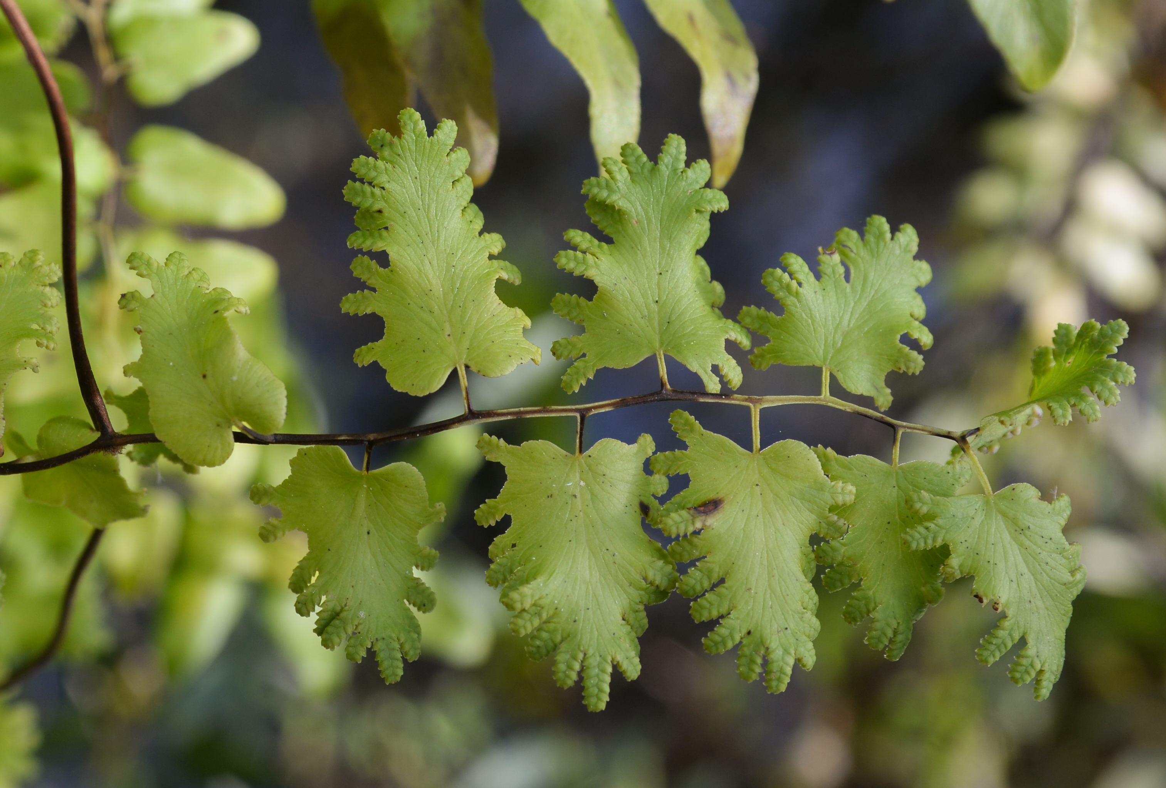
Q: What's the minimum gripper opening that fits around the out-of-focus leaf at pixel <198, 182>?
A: 1.2 centimetres
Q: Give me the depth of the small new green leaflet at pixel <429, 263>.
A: 9.6 centimetres
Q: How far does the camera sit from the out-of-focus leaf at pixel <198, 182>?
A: 14.1 centimetres
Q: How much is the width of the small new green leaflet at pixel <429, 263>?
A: 1.7 centimetres
